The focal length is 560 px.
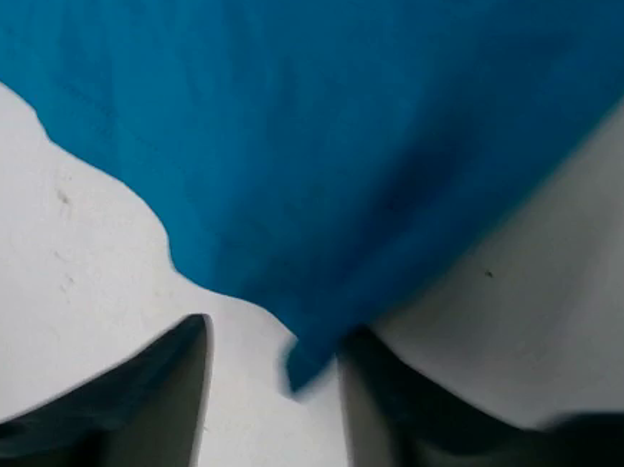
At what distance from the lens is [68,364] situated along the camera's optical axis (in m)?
0.252

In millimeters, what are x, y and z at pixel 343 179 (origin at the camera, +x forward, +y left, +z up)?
(131, -7, 12)

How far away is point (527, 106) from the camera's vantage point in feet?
0.344

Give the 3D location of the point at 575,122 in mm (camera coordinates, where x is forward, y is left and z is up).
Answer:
(102, -47, 20)

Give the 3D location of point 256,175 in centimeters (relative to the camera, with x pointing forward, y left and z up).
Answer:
(14.4, 1.4, 1.5)

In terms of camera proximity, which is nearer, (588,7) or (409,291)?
(588,7)

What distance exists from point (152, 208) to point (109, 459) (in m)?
0.104

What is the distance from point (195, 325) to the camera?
144 millimetres

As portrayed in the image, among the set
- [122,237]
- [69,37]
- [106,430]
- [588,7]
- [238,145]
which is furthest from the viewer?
[122,237]

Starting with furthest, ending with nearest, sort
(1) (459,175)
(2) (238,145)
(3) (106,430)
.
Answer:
1. (2) (238,145)
2. (1) (459,175)
3. (3) (106,430)

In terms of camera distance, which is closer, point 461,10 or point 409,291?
point 461,10

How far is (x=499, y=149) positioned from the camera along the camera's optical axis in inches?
4.34

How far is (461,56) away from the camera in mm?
108

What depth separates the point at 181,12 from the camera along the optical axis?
0.140 meters

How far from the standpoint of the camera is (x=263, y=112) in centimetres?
13.6

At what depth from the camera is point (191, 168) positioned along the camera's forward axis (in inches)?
6.11

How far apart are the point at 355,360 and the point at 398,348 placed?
2.6cm

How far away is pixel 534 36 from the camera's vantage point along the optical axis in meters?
0.102

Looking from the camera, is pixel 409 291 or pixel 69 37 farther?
pixel 69 37

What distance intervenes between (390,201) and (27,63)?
12.9cm

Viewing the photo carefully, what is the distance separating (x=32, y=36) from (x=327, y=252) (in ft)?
0.382

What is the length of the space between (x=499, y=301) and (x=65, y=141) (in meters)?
0.142

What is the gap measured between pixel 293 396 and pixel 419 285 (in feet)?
0.215
